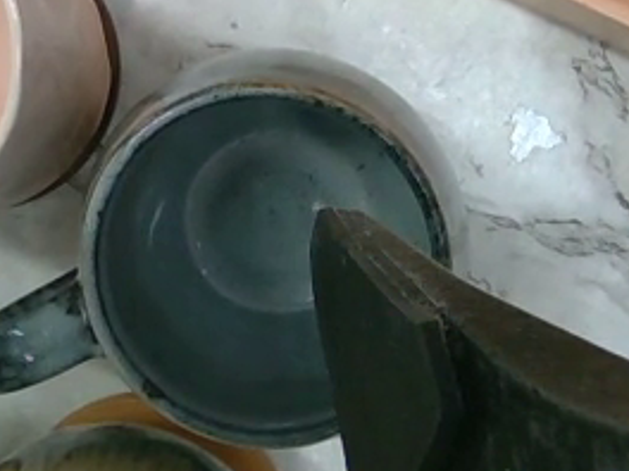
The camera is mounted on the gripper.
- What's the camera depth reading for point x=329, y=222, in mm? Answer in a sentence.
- Point x=329, y=222 sits about 140 mm away.
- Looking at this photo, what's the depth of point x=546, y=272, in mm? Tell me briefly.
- Roughly 299 mm.
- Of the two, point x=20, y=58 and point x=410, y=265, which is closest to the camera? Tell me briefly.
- Point x=410, y=265, I think.
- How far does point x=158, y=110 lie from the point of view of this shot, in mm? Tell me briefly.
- Roughly 201 mm from the viewpoint.
